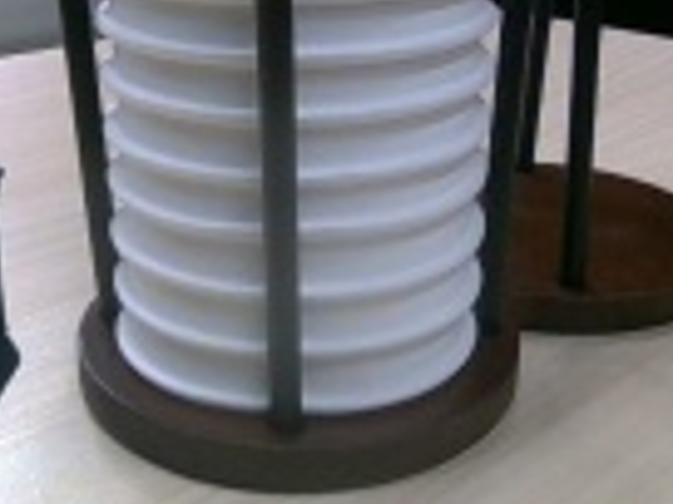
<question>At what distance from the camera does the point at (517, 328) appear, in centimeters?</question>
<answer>~27.0 centimeters</answer>
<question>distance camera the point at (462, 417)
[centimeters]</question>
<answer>~23.6 centimeters</answer>
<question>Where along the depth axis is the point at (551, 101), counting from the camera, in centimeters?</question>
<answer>~50.8 centimeters</answer>
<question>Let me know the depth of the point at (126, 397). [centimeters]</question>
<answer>~23.7 centimeters</answer>
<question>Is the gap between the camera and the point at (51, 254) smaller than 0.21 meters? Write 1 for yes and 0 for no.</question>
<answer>0</answer>
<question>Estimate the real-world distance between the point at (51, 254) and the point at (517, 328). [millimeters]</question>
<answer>~148 millimeters</answer>
